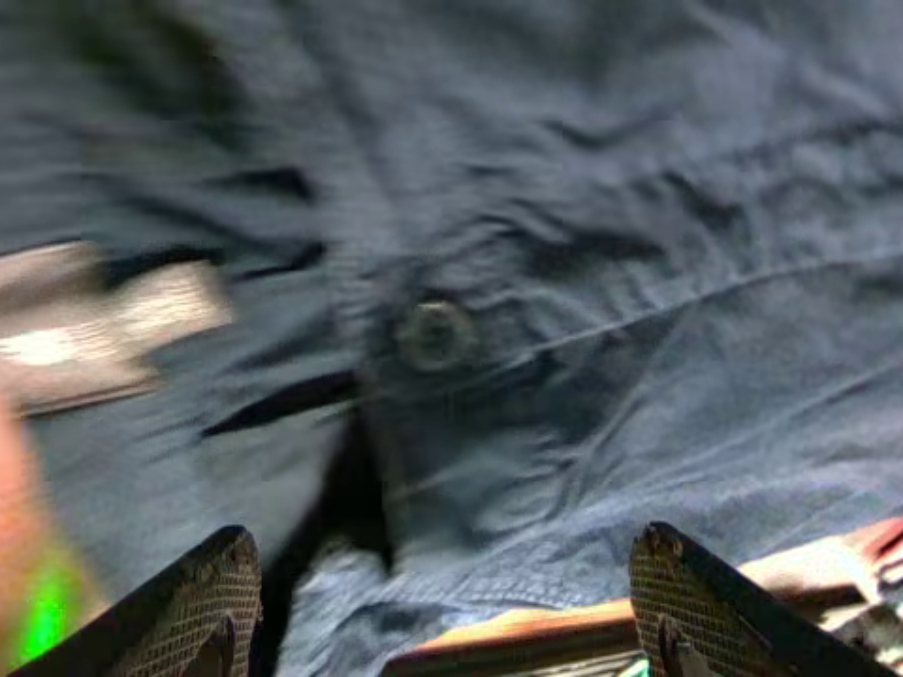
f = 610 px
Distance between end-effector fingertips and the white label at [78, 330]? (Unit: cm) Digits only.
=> 9.7
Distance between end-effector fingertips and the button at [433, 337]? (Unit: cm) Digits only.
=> 8.6
